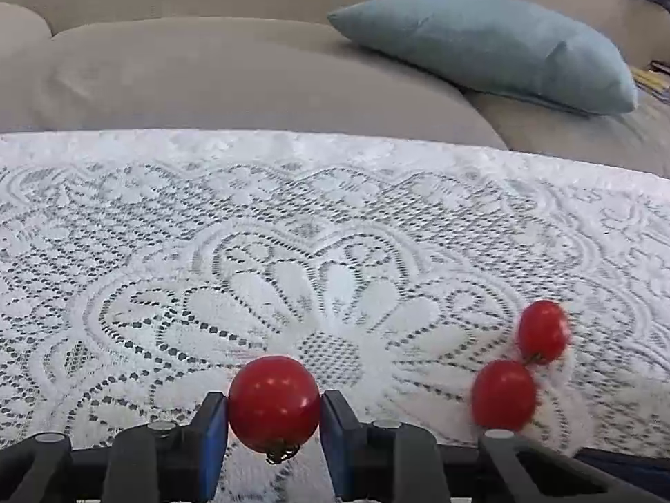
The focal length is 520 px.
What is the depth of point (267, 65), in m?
0.60
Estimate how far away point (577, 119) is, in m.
0.60
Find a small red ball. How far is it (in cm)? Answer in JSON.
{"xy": [543, 326], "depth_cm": 22.5}
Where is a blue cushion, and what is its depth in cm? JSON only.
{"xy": [485, 42], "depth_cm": 60.3}
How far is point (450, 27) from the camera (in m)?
0.62
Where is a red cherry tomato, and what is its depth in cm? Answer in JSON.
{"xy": [274, 404], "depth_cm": 14.0}
